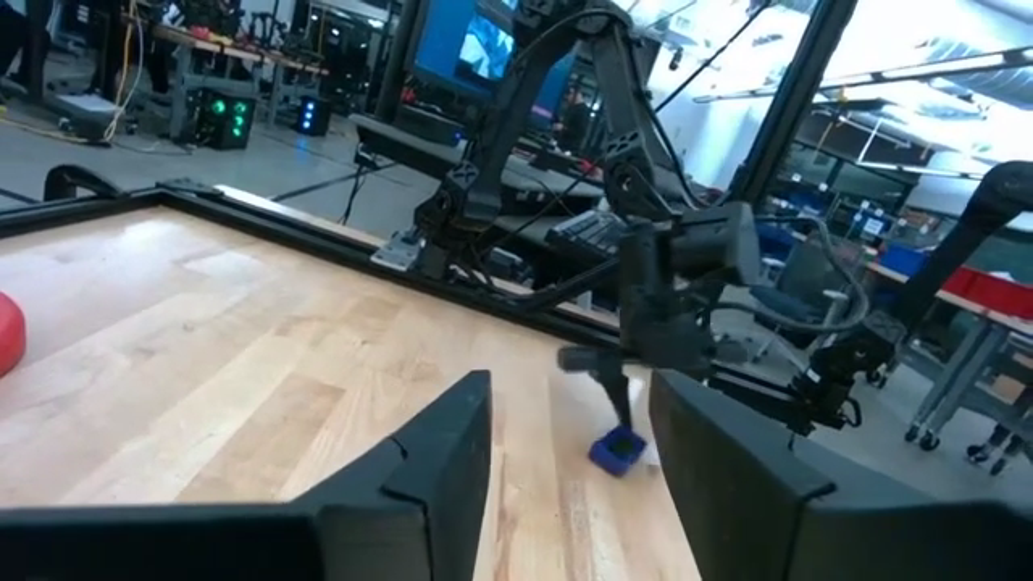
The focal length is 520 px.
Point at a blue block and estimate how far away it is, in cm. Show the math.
Location: (615, 452)
Edge pixels: (601, 438), (635, 463)
Size in pixels = √((635 - 601)² + (463 - 438)²) = 42 px
Actual size ≈ 3.7 cm
Distance from the camera = focal length · actual size / size in pixels = 520 · 3.7 / 42 = 45.8 cm
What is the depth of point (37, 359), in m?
0.348
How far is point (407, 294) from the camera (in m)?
0.678
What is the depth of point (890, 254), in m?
3.890
